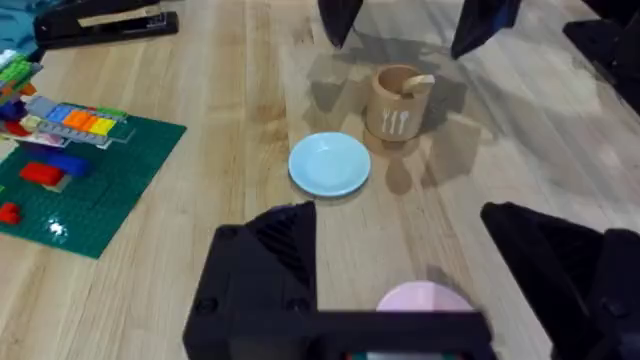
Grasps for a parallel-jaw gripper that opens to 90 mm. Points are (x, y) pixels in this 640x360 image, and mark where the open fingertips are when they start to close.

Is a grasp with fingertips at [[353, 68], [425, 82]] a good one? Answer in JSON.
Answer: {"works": false, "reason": "misses"}

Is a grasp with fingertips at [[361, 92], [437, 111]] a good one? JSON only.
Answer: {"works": true}

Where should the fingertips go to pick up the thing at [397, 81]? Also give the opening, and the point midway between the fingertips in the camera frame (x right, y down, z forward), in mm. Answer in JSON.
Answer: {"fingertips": [[358, 97], [438, 110]], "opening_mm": 80, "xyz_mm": [82, -81, 372]}

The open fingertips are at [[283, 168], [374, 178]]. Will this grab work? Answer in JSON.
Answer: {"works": true}

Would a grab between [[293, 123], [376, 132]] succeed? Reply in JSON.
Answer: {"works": false, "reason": "misses"}

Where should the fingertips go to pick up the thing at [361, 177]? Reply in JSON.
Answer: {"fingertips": [[283, 167], [375, 167]]}

